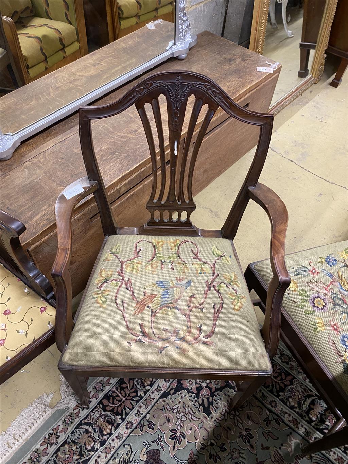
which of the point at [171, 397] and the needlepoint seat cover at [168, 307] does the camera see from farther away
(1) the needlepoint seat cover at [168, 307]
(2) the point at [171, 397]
2
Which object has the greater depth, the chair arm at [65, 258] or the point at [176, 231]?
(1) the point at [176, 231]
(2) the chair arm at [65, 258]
1
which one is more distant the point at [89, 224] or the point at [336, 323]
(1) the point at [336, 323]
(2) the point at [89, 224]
2
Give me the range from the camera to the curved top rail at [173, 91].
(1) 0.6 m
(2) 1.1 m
2
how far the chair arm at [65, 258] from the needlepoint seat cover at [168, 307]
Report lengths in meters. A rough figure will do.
0.3 m
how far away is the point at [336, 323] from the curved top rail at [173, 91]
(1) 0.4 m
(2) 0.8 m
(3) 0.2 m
2
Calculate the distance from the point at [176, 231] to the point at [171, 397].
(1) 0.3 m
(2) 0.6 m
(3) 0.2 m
2
